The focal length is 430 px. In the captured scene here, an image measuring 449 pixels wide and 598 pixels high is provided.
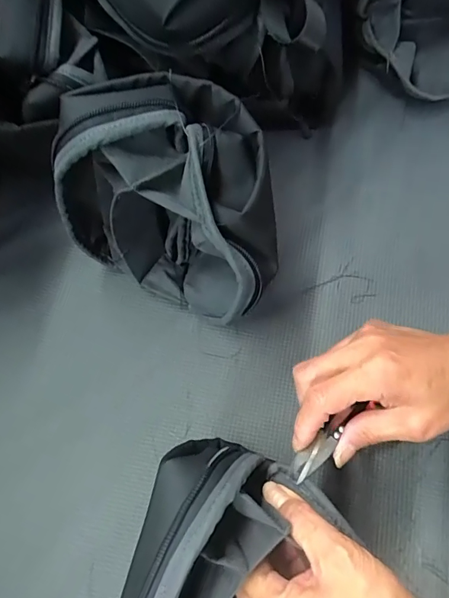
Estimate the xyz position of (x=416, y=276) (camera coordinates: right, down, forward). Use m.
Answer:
(0.180, -0.021, 0.409)

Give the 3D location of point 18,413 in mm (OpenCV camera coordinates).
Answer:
(-170, 95, 359)

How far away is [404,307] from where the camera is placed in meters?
0.395

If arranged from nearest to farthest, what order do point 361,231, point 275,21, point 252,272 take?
point 252,272
point 275,21
point 361,231

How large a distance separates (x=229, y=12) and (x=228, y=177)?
12.9cm

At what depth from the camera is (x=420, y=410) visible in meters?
0.241

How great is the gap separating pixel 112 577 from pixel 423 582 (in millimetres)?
228

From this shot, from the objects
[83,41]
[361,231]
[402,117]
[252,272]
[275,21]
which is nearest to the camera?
[252,272]

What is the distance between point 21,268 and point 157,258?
0.138 m

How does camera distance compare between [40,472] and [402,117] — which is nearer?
[40,472]

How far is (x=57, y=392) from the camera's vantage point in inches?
14.49

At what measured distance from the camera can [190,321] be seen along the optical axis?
1.249 feet

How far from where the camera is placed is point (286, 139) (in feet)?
1.483

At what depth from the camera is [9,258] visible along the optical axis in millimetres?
416

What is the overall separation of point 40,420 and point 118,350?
84mm

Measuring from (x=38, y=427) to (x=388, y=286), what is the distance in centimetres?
33.1

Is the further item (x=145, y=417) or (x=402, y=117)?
(x=402, y=117)

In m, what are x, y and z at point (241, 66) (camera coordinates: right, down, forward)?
(0.015, -0.197, 0.367)

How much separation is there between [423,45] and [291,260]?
0.288 m

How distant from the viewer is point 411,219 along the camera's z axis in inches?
17.13

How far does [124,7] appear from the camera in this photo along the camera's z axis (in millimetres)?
322

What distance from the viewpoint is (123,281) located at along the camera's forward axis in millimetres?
390

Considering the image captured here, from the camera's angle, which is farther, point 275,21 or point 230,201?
point 275,21
